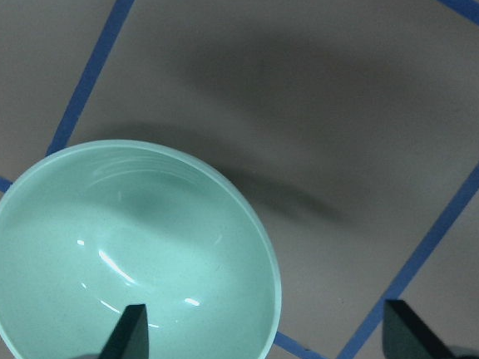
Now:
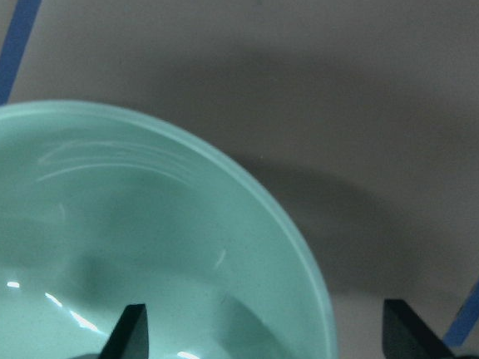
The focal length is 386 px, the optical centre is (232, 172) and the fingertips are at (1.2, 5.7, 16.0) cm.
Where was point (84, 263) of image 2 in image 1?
[124, 233]
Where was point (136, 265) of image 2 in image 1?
[159, 238]
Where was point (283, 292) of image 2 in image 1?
[253, 270]
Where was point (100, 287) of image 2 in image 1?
[133, 250]
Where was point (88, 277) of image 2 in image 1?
[126, 242]
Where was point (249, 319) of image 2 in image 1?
[234, 282]
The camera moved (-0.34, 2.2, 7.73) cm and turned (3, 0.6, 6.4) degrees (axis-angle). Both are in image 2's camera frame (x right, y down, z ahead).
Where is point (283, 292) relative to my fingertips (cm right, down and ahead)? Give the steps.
Same point in image 1: (253, 270)
Lens distortion: small
Corrected for the turn = (253, 270) rotated by (-3, -0.6, -6.4) degrees = (261, 289)
Shift in x = 261 - 283 = -22 px
Pixels from centre = 261 - 232 = 29 px
Depth = (focal length · move right - pixels from centre · move ahead) / shift = (386 · (-0.34) - 29 · 7.73) / (-22) = (-131.24 - 224.17) / (-22) = -355.41 / (-22) = 16.2 cm
Right of the camera = (x - centre x) · depth / focal length = (283 - 232) · 16.2 / 386 = 2.1 cm
Down from the camera = (y - centre y) · depth / focal length = (292 - 172) · 16.2 / 386 = 5.0 cm
From the fingertips = (right, down, depth) - fingertips = (2.1, 5.0, 16.2) - (1.2, 5.7, 16.0) = (0.9, -0.7, 0.2) cm
If I closed now, would that point be between the fingertips? yes
